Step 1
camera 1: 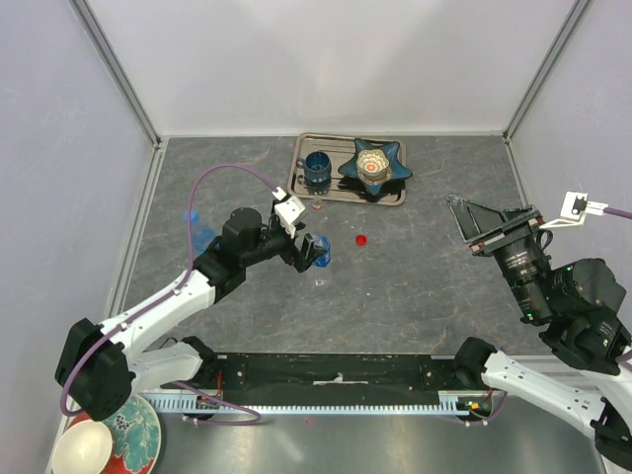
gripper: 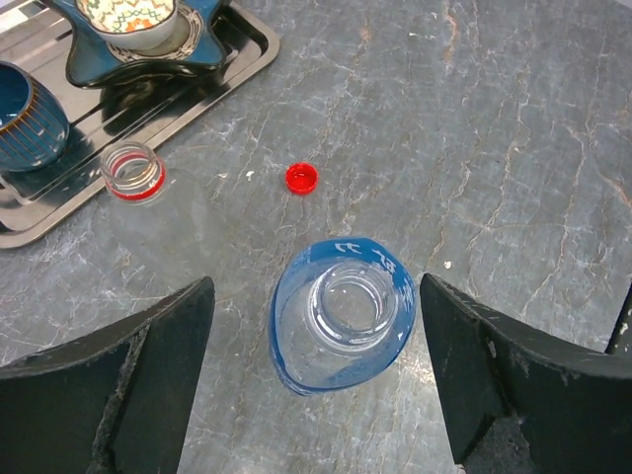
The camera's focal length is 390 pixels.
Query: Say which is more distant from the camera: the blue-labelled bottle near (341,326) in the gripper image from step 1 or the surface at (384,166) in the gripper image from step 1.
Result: The surface at (384,166) in the gripper image from step 1
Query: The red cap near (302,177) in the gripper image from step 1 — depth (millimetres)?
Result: About 369 mm
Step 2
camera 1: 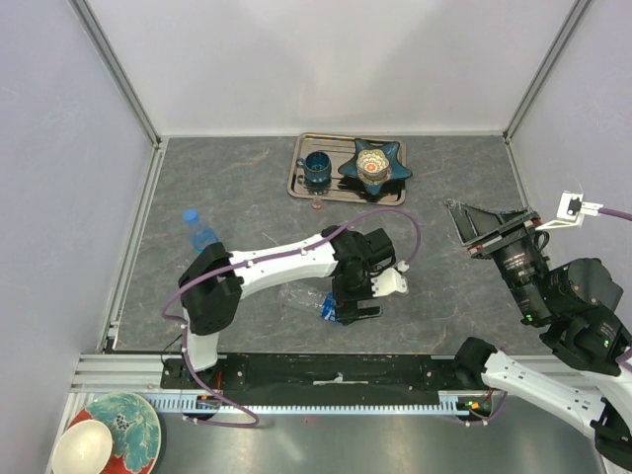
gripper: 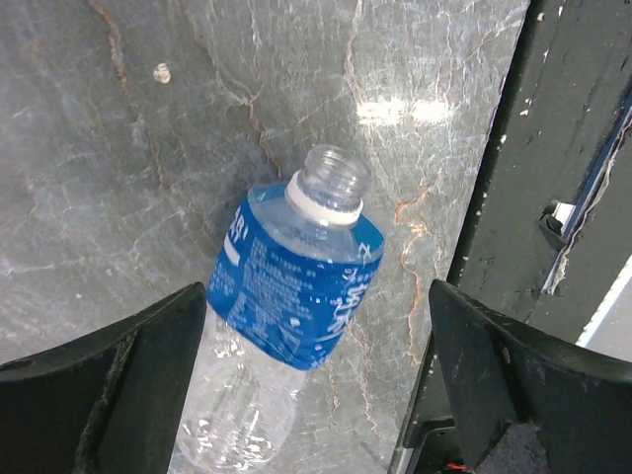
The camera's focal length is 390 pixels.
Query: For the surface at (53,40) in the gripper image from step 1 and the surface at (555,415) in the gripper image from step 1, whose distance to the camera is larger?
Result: The surface at (53,40) in the gripper image from step 1
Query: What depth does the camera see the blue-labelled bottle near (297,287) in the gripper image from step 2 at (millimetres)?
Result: About 152 mm
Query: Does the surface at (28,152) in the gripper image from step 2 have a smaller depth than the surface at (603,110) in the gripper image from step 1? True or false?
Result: True
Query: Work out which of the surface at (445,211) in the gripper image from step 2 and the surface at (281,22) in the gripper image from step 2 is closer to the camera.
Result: The surface at (281,22) in the gripper image from step 2
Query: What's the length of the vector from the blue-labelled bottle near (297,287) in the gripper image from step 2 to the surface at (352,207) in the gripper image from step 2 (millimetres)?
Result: About 40 mm
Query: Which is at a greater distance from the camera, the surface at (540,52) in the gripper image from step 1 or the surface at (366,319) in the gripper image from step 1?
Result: The surface at (540,52) in the gripper image from step 1
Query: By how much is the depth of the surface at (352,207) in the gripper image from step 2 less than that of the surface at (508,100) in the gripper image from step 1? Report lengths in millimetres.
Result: 269 mm
